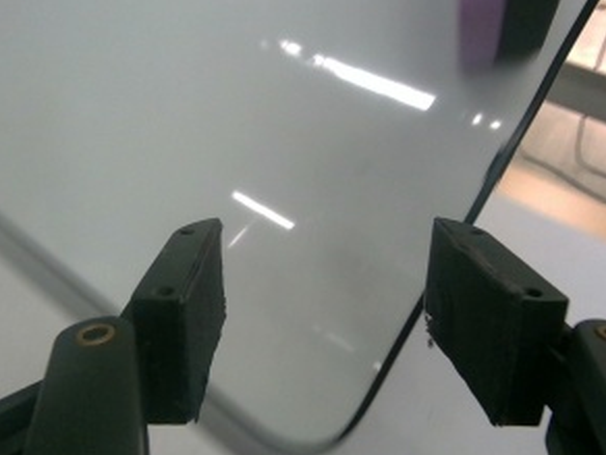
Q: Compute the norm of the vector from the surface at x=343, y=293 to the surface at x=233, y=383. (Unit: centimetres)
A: About 6.4 cm
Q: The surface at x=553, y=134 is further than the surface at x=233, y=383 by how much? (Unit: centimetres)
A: About 175.7 cm
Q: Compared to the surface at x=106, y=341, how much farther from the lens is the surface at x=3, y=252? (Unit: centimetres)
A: About 21.1 cm
